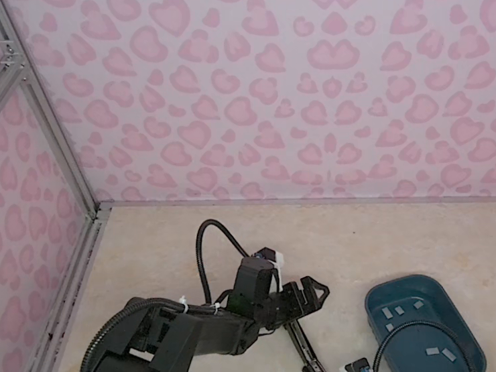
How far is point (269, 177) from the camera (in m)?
1.21
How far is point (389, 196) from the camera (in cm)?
126.4
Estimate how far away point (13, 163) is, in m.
0.97
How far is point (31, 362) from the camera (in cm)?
102.0
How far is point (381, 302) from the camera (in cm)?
104.0
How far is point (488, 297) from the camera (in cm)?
105.7
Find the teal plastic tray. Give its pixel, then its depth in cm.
(423, 359), 96.0 cm
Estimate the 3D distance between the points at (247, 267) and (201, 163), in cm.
45.3
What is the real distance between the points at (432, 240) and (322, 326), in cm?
34.8
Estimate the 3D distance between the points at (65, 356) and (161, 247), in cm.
30.9
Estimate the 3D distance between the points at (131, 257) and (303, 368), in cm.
48.5
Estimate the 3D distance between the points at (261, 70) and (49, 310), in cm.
69.0
